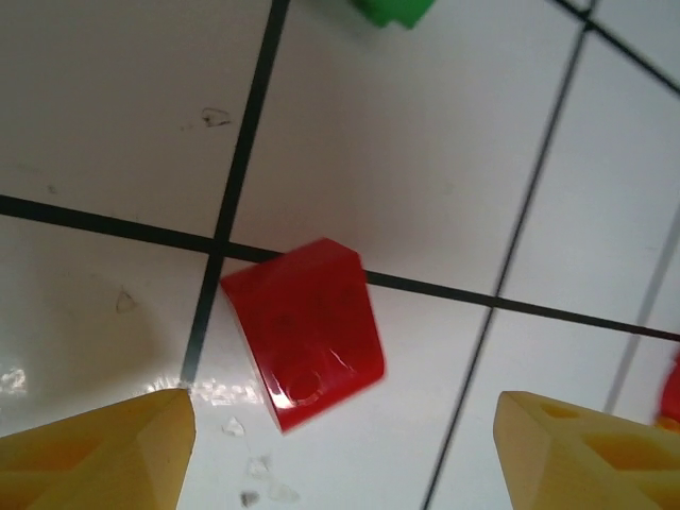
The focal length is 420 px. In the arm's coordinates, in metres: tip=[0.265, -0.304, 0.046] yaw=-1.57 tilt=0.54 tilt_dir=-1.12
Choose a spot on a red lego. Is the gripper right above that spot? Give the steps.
Red lego: at (305, 332)
Spot straight below the gripper: (322, 387)
Error right in the image ~ -0.004 m
Error up in the image ~ 0.015 m
Image right, in the arm's axes = (cos(yaw), sin(yaw)) = (cos(-1.57), sin(-1.57)) = (0.001, -1.000)
Image up, in the arm's axes = (-sin(yaw), cos(yaw)) = (1.000, 0.001)
Move = error right * image right + error up * image up = -0.004 * (0.001, -1.000) + 0.015 * (1.000, 0.001) = (0.015, 0.004) m
Goal = tip + move = (0.265, -0.304) + (0.015, 0.004) = (0.280, -0.300) m
Distance to move = sqrt(0.015**2 + 0.004**2) = 0.016 m
Lined up (within 0.02 m)? 0.016 < 0.02, so yes
